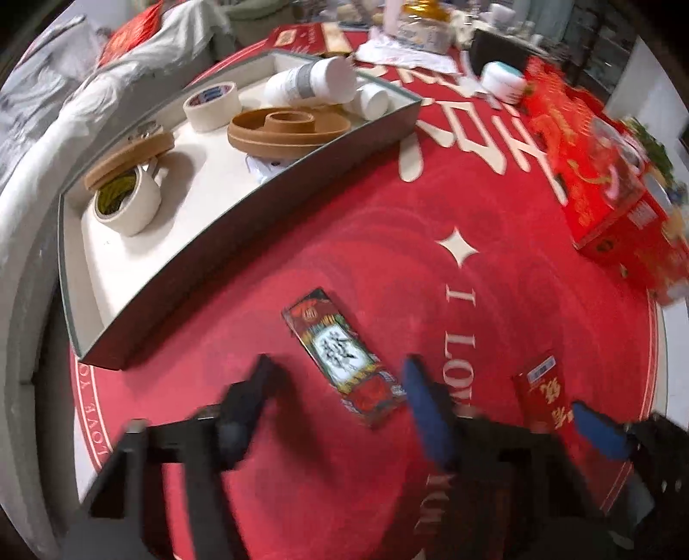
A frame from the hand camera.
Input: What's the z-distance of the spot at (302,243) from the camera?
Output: 149 millimetres.
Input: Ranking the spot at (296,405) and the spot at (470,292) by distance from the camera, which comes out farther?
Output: The spot at (470,292).
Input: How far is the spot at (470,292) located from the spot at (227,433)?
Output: 138 millimetres.
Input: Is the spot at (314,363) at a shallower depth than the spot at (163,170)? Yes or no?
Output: Yes.
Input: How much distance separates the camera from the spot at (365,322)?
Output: 133 millimetres.
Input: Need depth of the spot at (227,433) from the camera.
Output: 67 millimetres.
